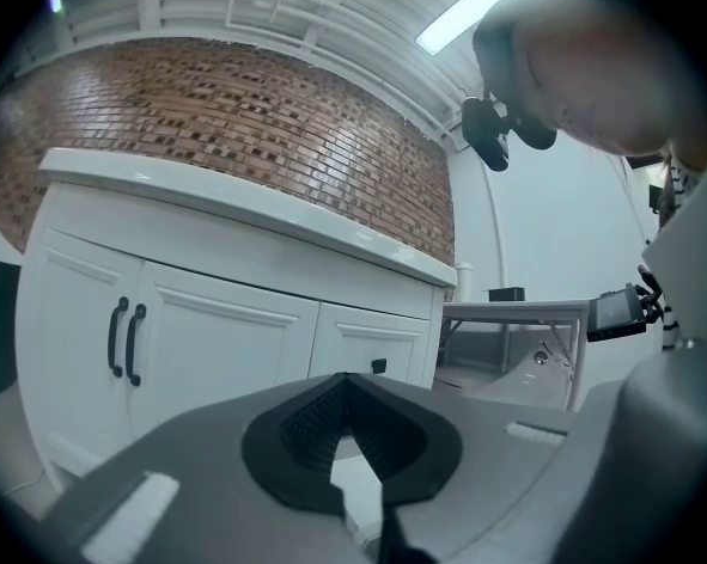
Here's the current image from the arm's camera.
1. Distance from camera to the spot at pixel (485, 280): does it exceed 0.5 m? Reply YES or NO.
YES
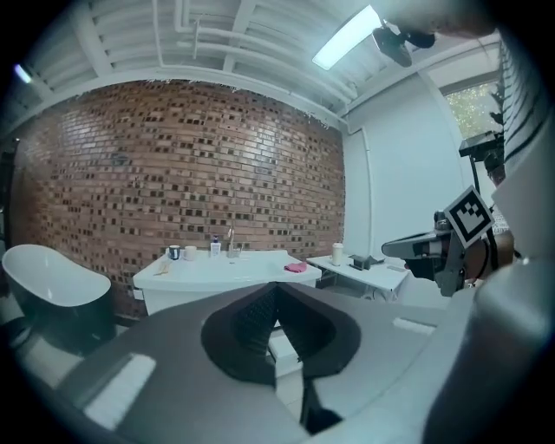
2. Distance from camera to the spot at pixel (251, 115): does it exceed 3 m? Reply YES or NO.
NO
